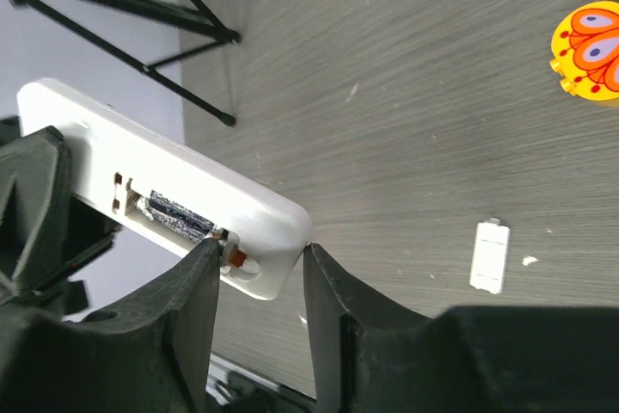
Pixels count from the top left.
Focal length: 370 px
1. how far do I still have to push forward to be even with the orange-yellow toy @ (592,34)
14.8 centimeters.
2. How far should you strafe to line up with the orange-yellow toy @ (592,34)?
Right: 20.4 centimeters.
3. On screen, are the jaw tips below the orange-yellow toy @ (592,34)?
Yes.
